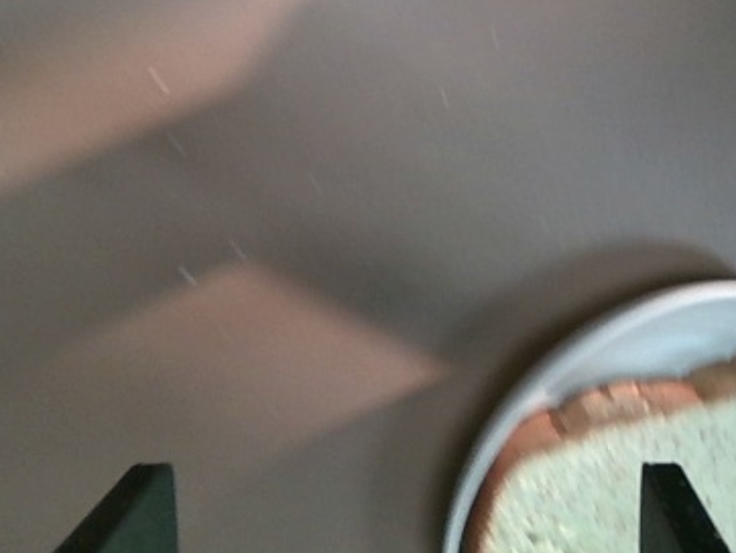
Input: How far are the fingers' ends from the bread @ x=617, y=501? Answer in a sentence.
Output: The bread @ x=617, y=501 is 18.6 cm away.
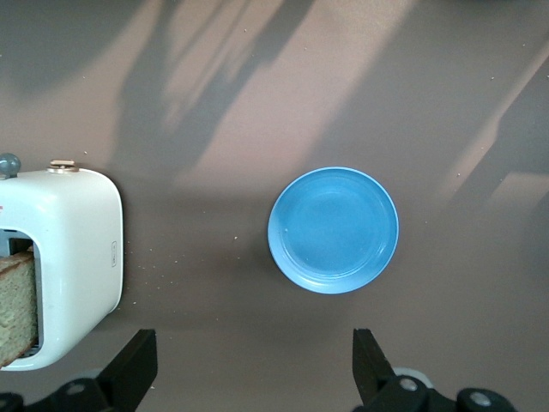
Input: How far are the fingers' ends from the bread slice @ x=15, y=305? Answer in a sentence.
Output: The bread slice @ x=15, y=305 is 32.6 cm away.
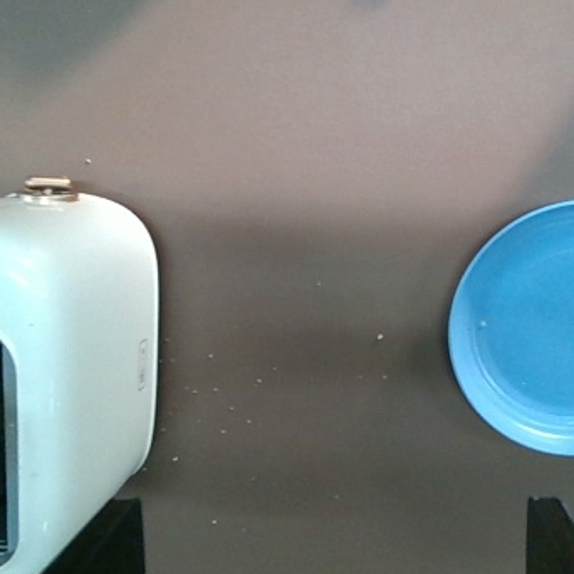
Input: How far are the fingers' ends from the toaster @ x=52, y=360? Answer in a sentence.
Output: The toaster @ x=52, y=360 is 25.4 cm away.
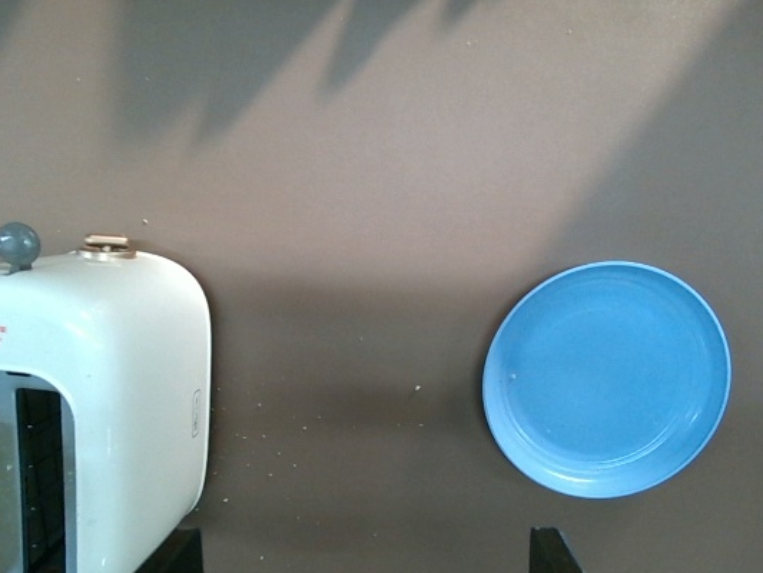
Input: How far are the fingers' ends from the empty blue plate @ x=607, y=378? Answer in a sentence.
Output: The empty blue plate @ x=607, y=378 is 35.1 cm away.
